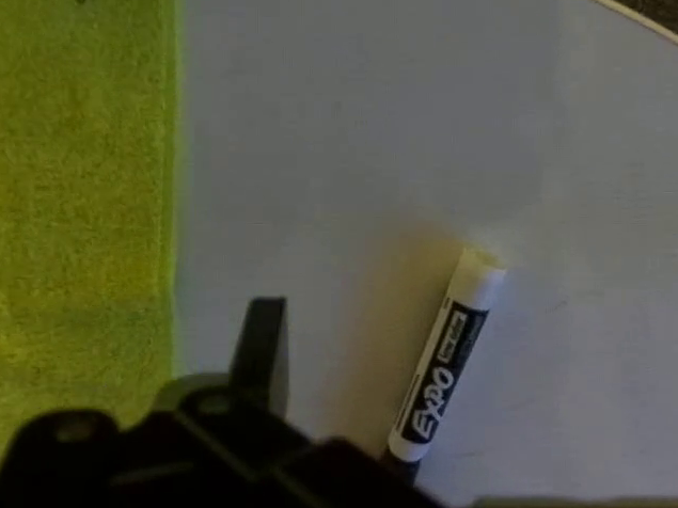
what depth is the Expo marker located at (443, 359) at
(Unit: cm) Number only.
31.3

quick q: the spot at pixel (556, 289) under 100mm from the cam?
No

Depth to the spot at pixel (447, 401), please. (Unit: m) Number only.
0.326

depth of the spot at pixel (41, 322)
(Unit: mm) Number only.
335

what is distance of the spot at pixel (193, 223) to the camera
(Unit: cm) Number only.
31.2

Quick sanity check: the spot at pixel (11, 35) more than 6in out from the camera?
Yes

